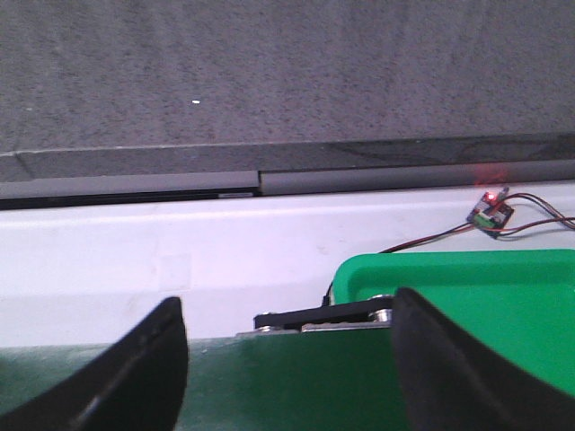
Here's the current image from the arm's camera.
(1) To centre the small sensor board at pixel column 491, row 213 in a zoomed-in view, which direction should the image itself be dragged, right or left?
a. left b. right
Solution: a
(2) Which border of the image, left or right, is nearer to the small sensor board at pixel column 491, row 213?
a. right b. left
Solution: a
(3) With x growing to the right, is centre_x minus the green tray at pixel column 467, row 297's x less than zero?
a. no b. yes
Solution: b
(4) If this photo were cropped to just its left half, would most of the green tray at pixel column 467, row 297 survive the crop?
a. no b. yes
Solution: a
